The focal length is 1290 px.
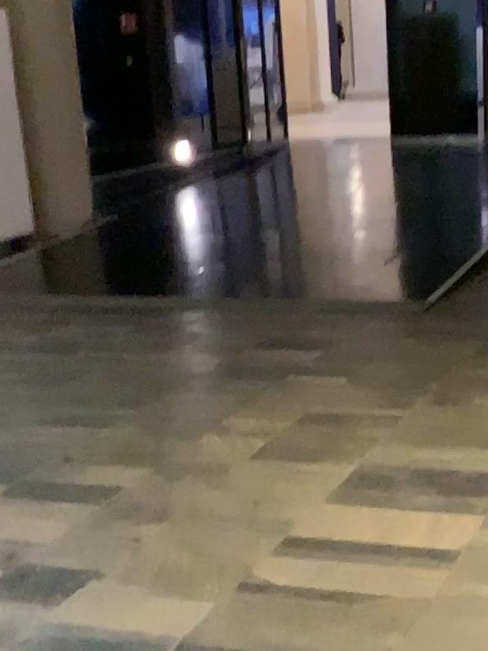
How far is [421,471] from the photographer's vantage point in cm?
451

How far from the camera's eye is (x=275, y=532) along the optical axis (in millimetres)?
4167

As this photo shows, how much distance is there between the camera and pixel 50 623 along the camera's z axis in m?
3.65

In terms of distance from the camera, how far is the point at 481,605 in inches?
139
